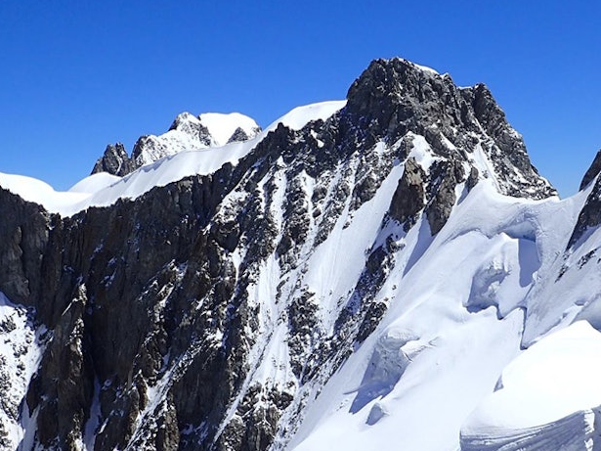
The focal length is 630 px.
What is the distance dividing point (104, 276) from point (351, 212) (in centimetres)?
3027

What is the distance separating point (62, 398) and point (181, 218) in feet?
73.1

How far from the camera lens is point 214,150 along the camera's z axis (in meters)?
80.0

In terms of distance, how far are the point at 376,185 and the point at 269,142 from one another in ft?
53.6

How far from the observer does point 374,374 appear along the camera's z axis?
1598 inches

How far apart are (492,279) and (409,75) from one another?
3340cm

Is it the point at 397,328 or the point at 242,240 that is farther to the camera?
the point at 242,240

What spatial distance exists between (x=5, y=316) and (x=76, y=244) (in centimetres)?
1120

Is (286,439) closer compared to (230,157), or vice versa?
(286,439)

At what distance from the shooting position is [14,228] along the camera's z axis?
7864 centimetres

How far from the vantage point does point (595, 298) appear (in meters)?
21.5

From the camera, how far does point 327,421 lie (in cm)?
3974

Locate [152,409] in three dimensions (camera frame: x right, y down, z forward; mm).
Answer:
(-13752, 17408, 61764)

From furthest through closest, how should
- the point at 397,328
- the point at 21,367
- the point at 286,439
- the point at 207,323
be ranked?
the point at 21,367 → the point at 207,323 → the point at 286,439 → the point at 397,328

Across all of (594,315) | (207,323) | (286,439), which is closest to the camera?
(594,315)

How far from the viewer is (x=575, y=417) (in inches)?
501

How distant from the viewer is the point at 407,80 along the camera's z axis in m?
67.2

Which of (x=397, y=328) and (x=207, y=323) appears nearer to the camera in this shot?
(x=397, y=328)

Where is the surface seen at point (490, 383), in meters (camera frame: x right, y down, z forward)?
(9.55, 7.94, 30.81)

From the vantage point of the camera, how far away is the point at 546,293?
111ft

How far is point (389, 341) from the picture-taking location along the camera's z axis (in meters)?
40.3

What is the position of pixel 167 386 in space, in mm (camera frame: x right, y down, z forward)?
(-12403, 15315, 61736)

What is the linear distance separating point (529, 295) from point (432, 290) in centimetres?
861
